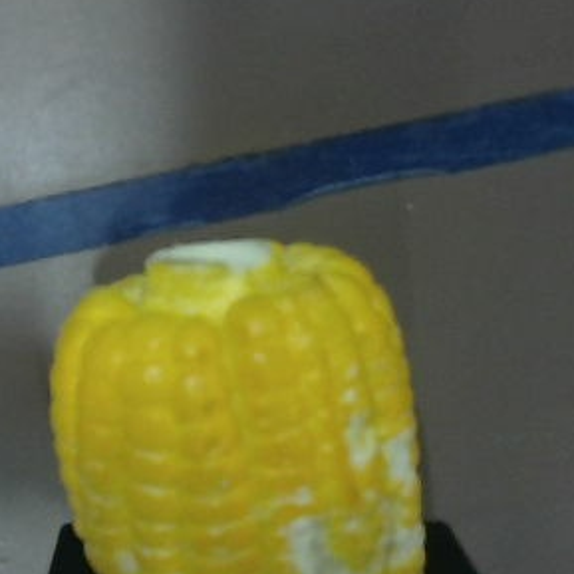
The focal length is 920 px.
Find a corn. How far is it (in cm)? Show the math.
Location: (235, 396)
Opposite edges: (66, 487), (417, 476)
Size in the image = sqrt((417 - 66)**2 + (487 - 476)**2) = 351 px
True size ~ 5.1 cm
Depth = focal length * true size / size in the image = 920 * 5.1 / 351 = 13.4 cm
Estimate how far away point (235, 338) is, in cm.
12.4
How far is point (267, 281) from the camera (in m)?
0.130
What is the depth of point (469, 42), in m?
0.153
